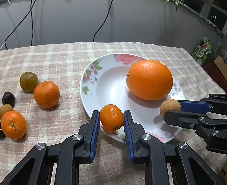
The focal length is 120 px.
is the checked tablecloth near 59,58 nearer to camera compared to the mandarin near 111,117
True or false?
false
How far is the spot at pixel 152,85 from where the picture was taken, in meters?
0.165 meters
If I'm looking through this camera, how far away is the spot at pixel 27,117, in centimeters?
14.1 centimeters
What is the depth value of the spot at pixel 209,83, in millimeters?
316 millimeters
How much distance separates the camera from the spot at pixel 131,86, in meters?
0.181 meters
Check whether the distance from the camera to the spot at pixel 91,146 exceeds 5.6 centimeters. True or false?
true
